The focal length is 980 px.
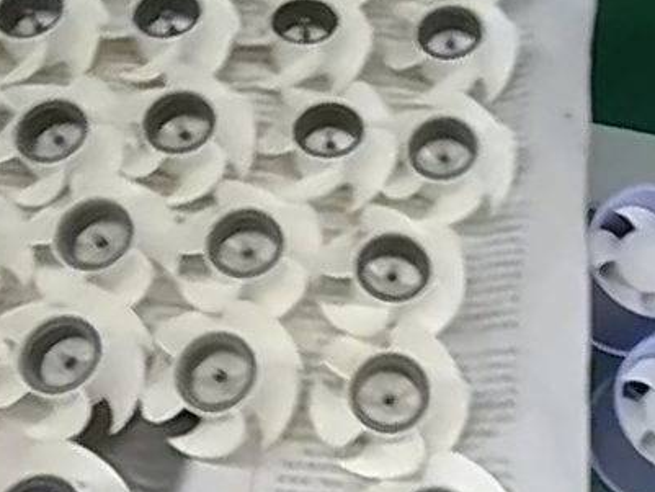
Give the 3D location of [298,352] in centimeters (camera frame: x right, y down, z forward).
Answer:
(-0.8, 3.2, 29.8)

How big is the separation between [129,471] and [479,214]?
13.2 cm

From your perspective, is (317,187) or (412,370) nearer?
(412,370)

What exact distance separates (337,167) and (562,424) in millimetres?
105

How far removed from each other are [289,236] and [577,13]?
0.13m

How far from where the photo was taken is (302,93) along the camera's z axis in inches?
12.91

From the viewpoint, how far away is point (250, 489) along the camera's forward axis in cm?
28.6

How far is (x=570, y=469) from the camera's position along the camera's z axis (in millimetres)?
266

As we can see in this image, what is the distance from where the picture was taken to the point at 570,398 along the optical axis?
275mm

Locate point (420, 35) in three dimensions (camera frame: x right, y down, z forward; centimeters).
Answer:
(3.2, -7.2, 33.6)

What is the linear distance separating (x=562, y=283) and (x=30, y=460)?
6.28 inches

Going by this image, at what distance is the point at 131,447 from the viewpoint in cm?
29.3

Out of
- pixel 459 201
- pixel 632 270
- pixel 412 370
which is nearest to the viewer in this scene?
pixel 412 370

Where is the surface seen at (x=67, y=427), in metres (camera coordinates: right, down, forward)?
(-0.072, 0.051, 0.286)

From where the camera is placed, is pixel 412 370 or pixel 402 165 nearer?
pixel 412 370

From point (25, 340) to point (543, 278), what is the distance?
0.15 m

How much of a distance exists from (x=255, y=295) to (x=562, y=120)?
4.52 inches

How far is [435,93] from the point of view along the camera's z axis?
0.33 m

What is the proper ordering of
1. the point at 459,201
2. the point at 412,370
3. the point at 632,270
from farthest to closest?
the point at 632,270 → the point at 459,201 → the point at 412,370

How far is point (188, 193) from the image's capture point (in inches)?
12.62

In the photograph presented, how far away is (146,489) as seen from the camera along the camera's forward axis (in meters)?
0.29

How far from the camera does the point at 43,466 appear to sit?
0.28 metres
